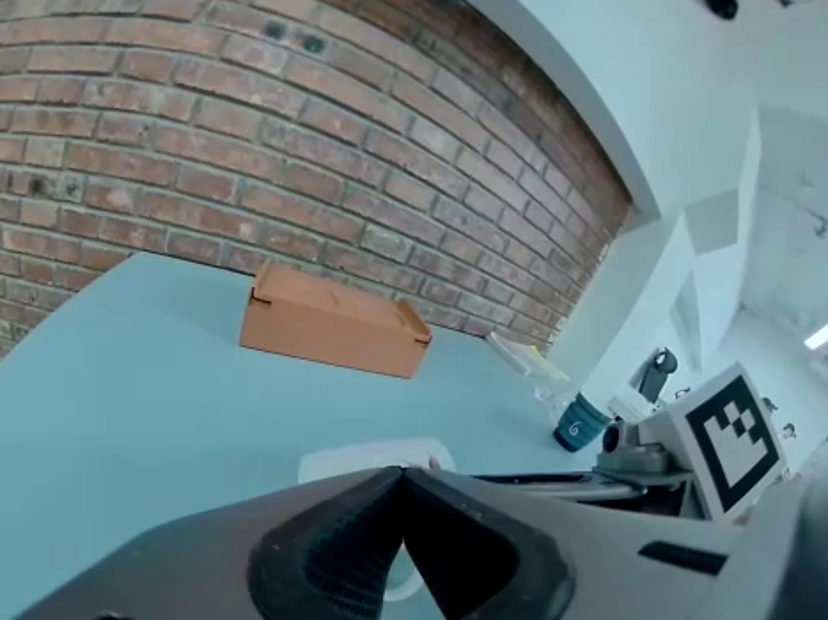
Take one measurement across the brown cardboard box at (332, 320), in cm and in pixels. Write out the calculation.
True size ≈ 23.5 cm
Edges: (246, 303), (431, 340)
Apparent size = √((431 − 246)² + (340 − 303)²) = 189 px
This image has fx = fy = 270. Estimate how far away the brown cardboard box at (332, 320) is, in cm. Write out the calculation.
Distance from the camera = focal length × true size ÷ apparent size = 270 × 23.5 ÷ 189 = 33.6 cm
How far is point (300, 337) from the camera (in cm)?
30.7
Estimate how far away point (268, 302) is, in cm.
27.4
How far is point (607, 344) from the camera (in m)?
0.751
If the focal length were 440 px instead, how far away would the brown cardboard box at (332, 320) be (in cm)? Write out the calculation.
Distance from the camera = focal length × true size ÷ apparent size = 440 × 23.5 ÷ 189 = 54.7 cm
